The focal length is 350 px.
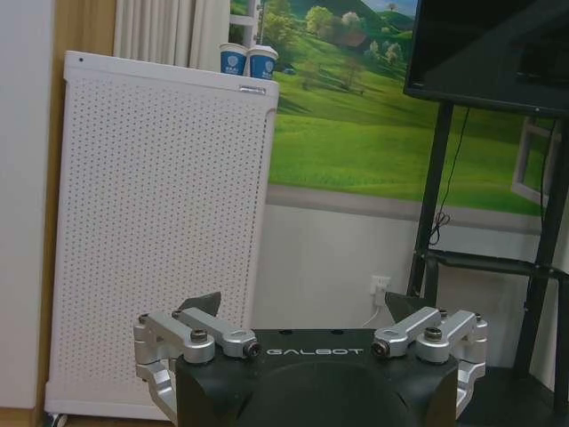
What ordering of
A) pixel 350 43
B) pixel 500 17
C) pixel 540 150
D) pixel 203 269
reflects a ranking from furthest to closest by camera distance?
pixel 540 150 → pixel 350 43 → pixel 500 17 → pixel 203 269

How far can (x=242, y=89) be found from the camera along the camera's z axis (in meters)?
0.933

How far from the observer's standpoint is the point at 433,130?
147.0 cm

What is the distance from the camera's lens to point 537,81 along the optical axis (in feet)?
3.993

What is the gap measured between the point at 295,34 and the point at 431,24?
0.506 meters

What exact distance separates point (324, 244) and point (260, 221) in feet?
1.871

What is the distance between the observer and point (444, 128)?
1344 millimetres

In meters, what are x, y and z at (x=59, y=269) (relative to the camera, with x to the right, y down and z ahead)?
(-0.625, 0.142, 0.960)

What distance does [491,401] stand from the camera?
4.266 feet

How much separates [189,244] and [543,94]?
1304 mm

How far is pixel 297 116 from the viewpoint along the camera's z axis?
56.20 inches

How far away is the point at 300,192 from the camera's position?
1469mm

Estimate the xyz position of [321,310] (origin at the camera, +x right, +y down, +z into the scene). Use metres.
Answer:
(0.157, 0.407, 1.544)

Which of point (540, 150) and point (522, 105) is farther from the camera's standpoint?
point (540, 150)

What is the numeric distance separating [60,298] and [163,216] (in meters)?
0.370

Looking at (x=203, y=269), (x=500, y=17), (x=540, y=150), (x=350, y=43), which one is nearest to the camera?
(x=203, y=269)

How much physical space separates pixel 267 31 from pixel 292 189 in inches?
24.79

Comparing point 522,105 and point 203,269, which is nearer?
point 203,269

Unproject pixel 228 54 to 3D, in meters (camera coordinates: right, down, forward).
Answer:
(-0.168, -0.486, 1.036)

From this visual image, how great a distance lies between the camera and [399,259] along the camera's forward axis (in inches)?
60.47

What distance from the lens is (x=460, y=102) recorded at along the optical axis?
48.70 inches

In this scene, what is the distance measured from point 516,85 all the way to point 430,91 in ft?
1.007

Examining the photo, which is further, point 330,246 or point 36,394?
point 330,246
